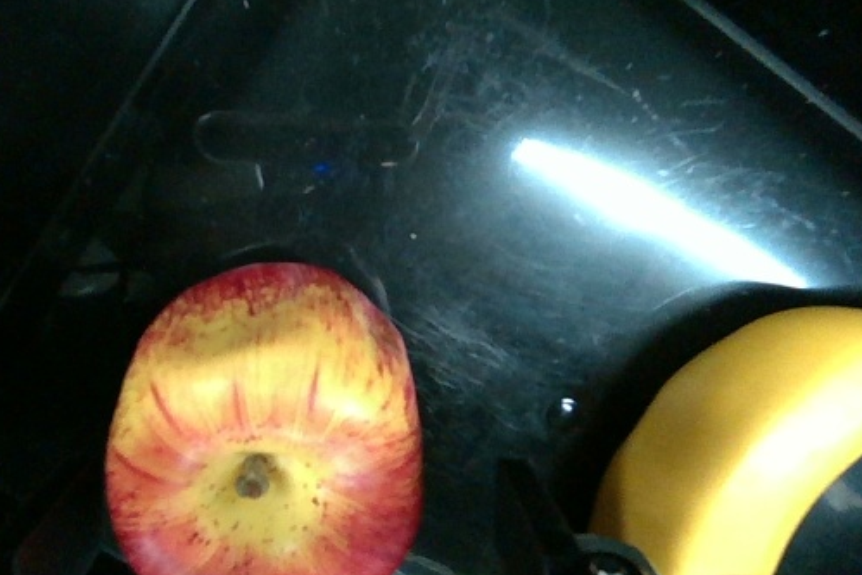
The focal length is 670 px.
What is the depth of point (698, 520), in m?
0.156
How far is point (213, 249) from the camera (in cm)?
17.9
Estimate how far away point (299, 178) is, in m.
0.177
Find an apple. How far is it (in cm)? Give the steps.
Pixel: (263, 458)
Edges: (107, 448), (420, 448)
Span in pixels = 420 - 107 = 313 px
Real span ~ 5.9 cm
Distance = focal length * real span / span in pixels = 670 * 5.9 / 313 = 12.6 cm
